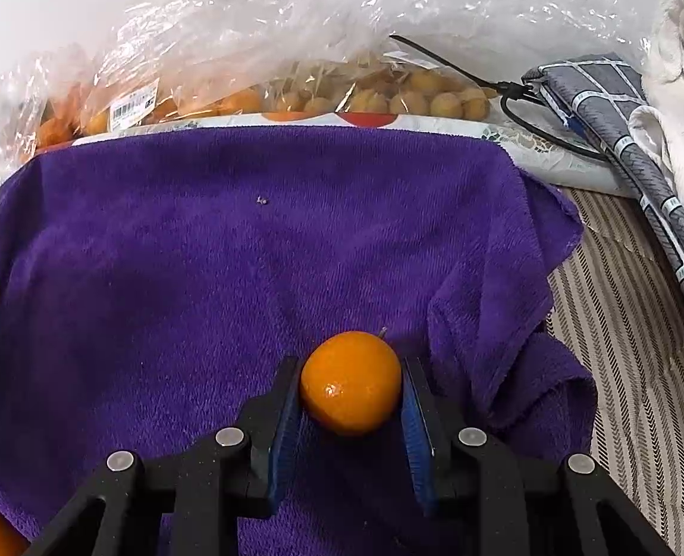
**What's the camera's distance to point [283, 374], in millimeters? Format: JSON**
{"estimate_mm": 103}

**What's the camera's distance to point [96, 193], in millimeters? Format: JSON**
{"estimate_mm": 201}

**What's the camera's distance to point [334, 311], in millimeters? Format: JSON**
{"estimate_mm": 144}

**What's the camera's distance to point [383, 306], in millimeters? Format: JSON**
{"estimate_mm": 143}

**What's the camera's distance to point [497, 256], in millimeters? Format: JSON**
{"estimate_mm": 129}

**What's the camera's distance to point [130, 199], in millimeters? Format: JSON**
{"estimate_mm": 198}

